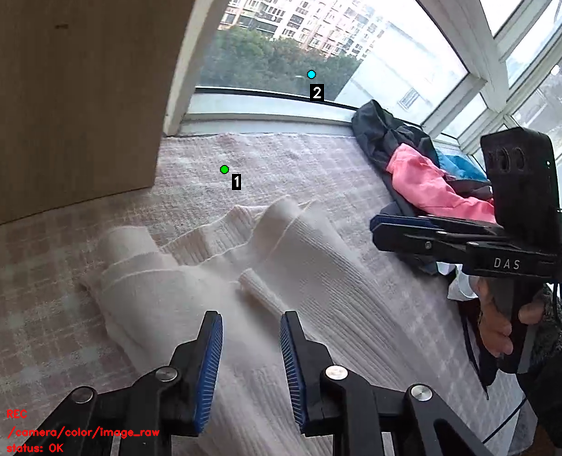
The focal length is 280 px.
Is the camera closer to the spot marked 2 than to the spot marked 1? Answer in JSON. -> {"value": false}
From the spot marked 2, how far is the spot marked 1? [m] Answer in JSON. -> {"value_m": 0.235}
